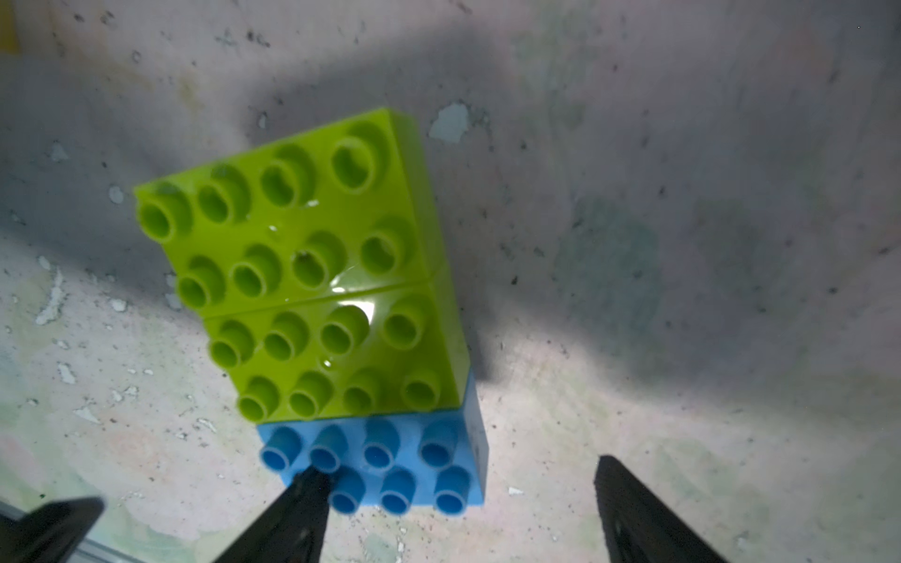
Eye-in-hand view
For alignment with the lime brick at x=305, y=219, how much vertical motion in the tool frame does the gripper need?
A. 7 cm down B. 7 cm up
B.
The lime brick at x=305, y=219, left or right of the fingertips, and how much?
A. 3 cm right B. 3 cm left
B.
